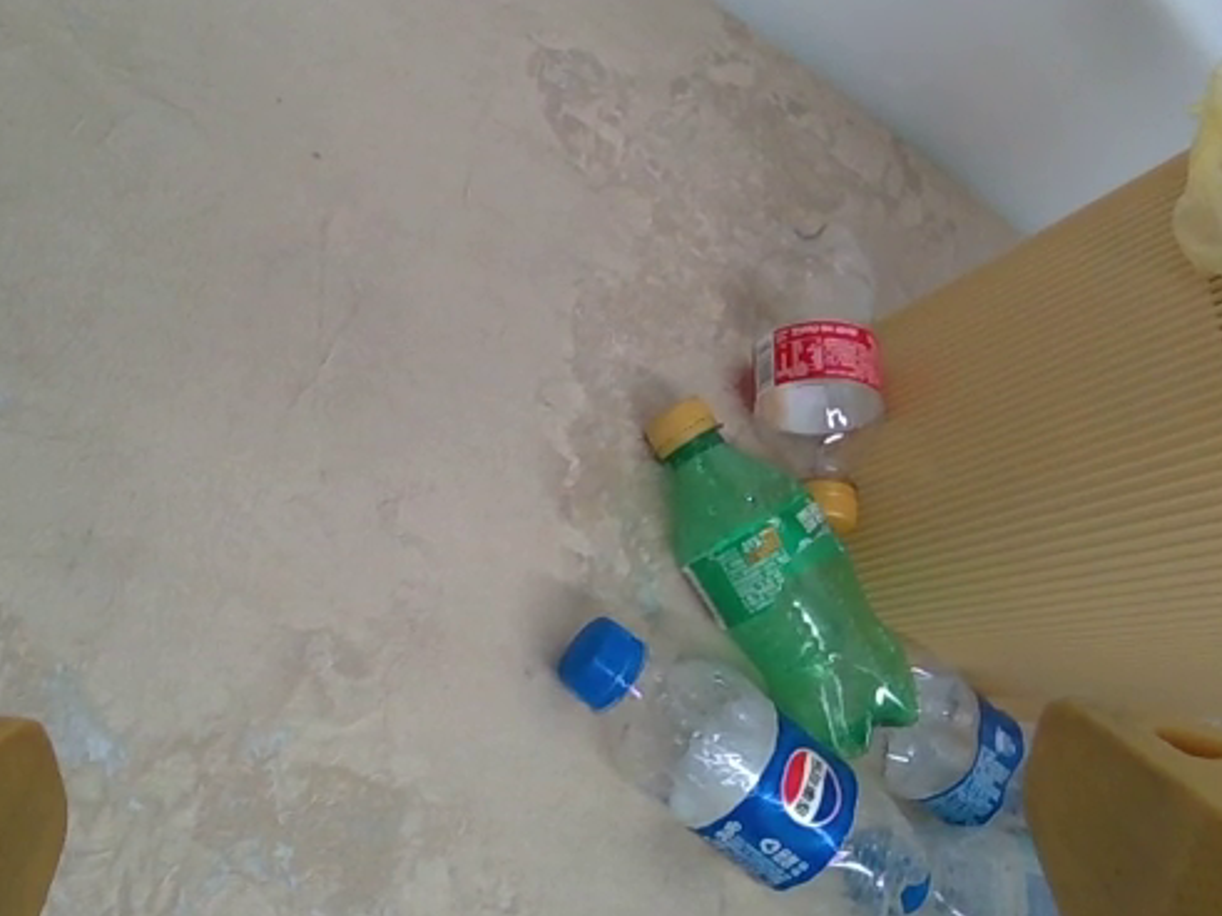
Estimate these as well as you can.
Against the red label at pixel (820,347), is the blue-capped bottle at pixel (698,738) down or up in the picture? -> down
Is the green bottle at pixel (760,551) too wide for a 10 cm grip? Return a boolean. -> false
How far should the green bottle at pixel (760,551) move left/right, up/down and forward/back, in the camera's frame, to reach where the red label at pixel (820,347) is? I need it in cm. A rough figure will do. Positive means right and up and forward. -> 4, 9, 6
